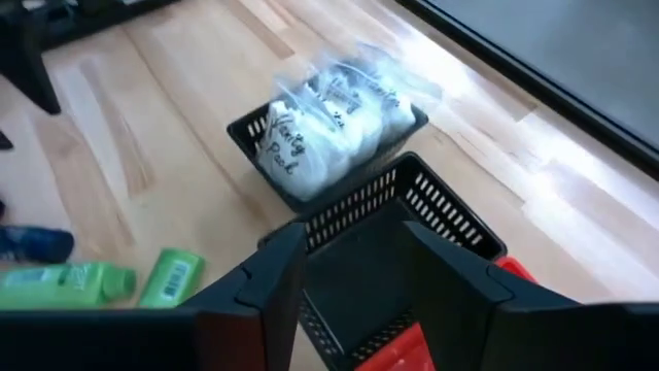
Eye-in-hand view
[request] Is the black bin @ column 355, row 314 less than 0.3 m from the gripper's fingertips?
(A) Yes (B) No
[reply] A
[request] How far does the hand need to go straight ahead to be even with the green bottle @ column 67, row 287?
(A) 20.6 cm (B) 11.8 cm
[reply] B
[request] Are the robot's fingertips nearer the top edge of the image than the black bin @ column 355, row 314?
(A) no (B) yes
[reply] B
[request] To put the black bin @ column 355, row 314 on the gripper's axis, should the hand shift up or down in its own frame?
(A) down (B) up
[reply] A
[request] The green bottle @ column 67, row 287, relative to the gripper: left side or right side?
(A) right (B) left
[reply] B
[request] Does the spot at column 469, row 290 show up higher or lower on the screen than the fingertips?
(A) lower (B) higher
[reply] A
